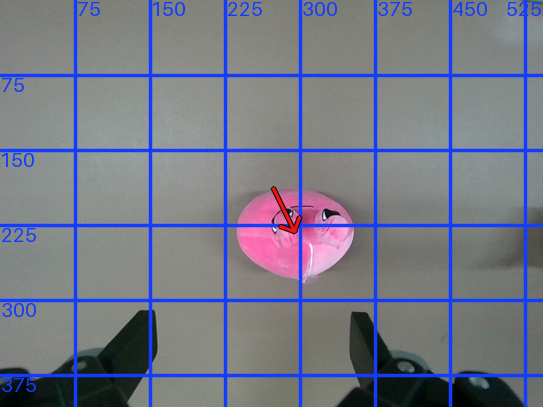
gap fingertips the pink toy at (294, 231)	0.277 m
